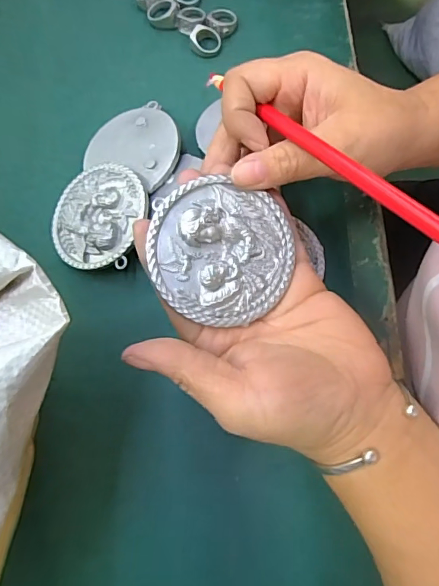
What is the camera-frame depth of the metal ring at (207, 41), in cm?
36.1
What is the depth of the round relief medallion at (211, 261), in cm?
22.5
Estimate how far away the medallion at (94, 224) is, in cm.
30.8
